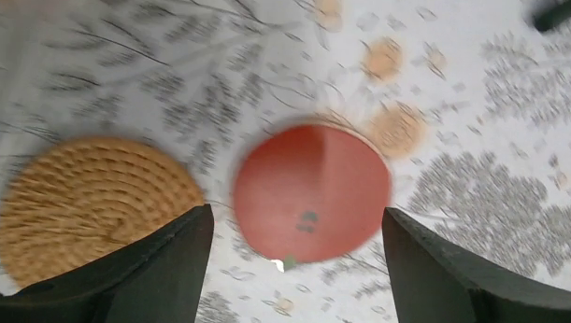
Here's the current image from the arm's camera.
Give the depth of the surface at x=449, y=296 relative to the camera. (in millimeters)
82 millimeters from the camera.
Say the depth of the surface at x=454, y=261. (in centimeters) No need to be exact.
It's about 9 centimeters away.
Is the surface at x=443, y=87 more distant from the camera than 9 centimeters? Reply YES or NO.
YES
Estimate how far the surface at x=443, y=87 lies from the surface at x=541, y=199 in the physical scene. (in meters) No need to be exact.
Roughly 0.10 meters.
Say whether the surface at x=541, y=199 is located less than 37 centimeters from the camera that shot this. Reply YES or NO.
YES
